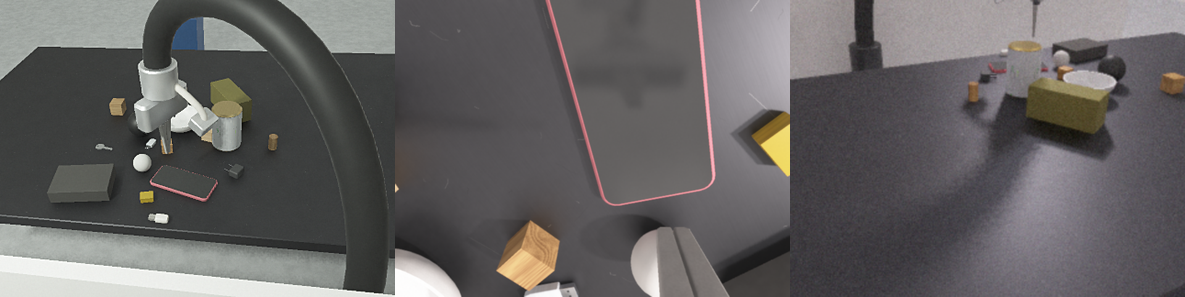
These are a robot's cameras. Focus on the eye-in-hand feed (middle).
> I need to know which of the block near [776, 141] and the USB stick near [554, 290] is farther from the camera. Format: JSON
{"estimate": "USB stick"}
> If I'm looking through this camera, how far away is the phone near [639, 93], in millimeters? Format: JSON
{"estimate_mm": 165}
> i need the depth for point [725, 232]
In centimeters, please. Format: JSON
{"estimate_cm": 21.5}
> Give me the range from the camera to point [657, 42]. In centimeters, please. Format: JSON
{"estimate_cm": 15.4}
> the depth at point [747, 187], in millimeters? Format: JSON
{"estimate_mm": 198}
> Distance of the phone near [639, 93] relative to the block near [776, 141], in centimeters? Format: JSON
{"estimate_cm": 8.0}
